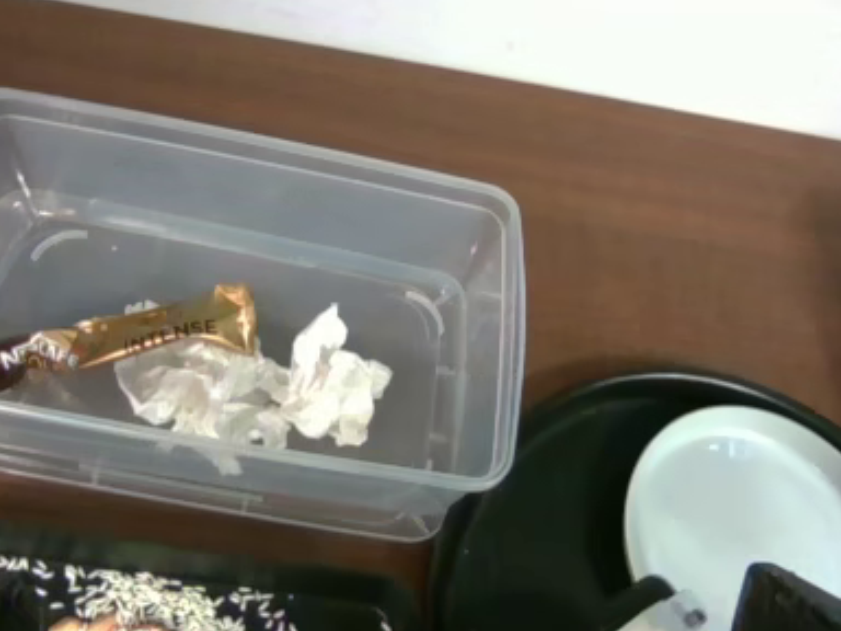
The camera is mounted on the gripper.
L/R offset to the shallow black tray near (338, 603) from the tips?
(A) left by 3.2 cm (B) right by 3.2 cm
A
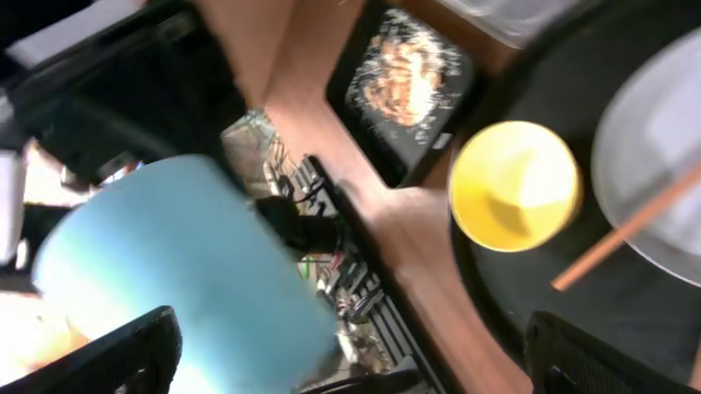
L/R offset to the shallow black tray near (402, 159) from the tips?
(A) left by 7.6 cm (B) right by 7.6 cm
B
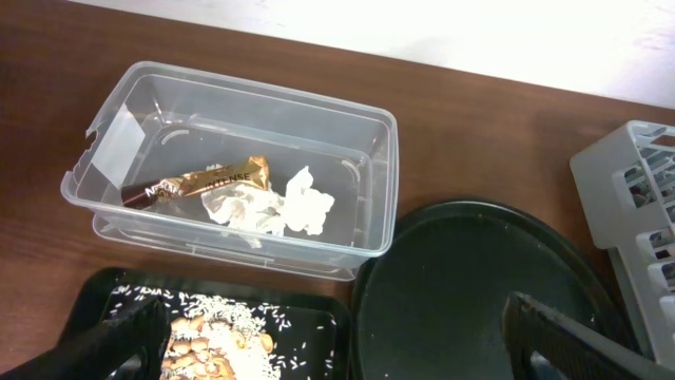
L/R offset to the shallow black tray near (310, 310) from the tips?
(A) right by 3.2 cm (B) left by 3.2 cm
B
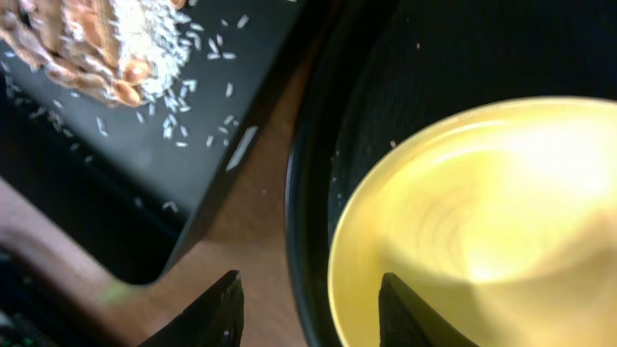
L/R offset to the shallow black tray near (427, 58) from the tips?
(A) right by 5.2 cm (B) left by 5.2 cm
A
